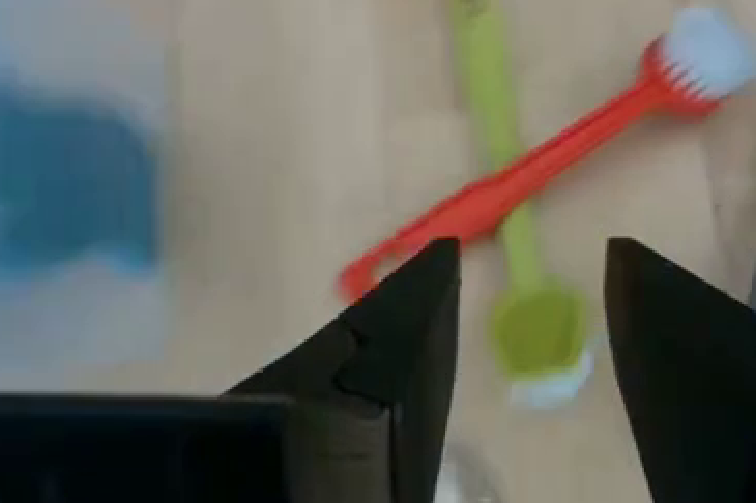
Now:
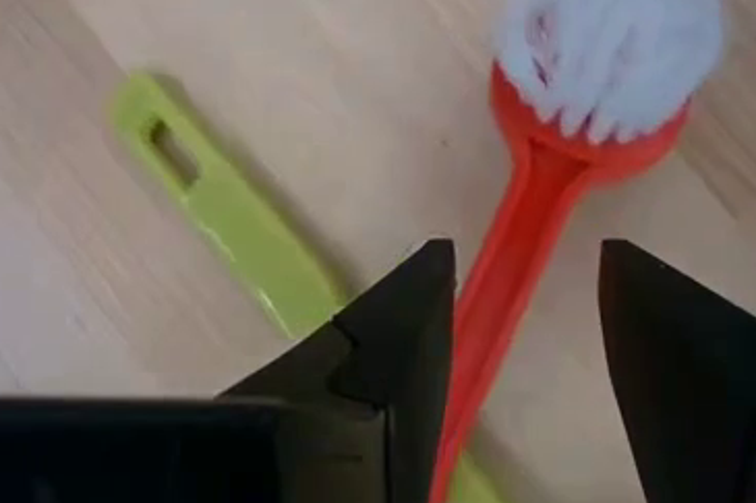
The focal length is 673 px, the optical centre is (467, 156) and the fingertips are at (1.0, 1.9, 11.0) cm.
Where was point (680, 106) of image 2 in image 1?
[719, 98]
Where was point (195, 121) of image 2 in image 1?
out of view
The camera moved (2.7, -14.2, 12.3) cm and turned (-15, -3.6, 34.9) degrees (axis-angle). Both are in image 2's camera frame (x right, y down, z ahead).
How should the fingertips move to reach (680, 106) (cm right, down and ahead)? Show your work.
In image 1: (719, 98)
Lens distortion: small
Corrected for the turn = (719, 98) rotated by (15, 3.6, -34.9) degrees = (647, -248)
Parallax in y = -248 - 106 = -354 px
Pixels from centre = -248 - 156 = -404 px
Depth = (focal length · move down - pixels from centre · move ahead) / parallax = (673 · (-14.2) - (-404) · 12.3) / (-354) = (-9556.6 - (-4969.2)) / (-354) = -4587.4 / (-354) = 13.0 cm
Right of the camera = (x - centre x) · depth / focal length = (680 - 467) · 13.0 / 673 = 4.1 cm
Down from the camera = (y - centre y) · depth / focal length = (106 - 156) · 13.0 / 673 = -1.0 cm
Offset = (right, down, depth) - fingertips = (4.1, -1.0, 13.0) - (1.0, 1.9, 11.0) = (3.1, -2.9, 2.0) cm
Between the fingers? no
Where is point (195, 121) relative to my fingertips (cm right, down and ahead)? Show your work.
In image 1: out of view, so can't triangulate
Estimated depth ≈ 16.5 cm
Right of the camera = (x - centre x) · depth / focal length = (195 - 467) · 16.5 / 673 = -6.7 cm
Down from the camera = (y - centre y) · depth / focal length = (121 - 156) · 16.5 / 673 = -0.9 cm
Offset = (right, down, depth) - fingertips = (-6.7, -0.9, 16.5) - (1.0, 1.9, 11.0) = (-7.7, -2.8, 5.5) cm
Between the fingers? no
